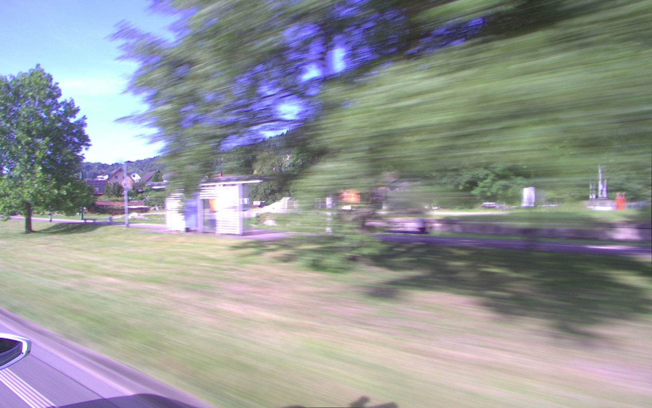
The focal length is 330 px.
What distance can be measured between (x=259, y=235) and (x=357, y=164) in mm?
12393

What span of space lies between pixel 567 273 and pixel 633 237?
1354 centimetres

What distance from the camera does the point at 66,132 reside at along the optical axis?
24547 millimetres

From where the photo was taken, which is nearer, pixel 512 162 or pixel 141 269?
pixel 512 162

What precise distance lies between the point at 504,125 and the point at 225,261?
31.2ft

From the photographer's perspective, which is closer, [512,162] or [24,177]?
[512,162]

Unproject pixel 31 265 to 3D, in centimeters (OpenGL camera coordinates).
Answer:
(-811, -146, -918)

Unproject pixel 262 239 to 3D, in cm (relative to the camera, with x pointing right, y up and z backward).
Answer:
(-279, -123, -1450)

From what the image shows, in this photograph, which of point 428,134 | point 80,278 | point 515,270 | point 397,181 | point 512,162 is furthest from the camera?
point 515,270

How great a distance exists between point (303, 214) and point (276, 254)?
707 centimetres

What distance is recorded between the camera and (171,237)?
55.3 ft

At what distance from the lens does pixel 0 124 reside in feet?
75.4

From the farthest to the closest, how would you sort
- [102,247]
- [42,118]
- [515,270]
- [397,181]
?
[42,118] → [102,247] → [515,270] → [397,181]

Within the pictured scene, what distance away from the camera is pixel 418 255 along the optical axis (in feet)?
35.8

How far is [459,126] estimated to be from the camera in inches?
103

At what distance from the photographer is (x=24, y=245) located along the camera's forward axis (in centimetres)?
1519

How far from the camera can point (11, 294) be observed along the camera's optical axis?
565 centimetres

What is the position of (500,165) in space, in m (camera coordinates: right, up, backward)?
(1.14, 0.28, -2.19)

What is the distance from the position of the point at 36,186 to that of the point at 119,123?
2300cm

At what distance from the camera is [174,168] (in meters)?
7.09

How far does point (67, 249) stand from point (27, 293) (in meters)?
9.79

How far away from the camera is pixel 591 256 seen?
9.52m
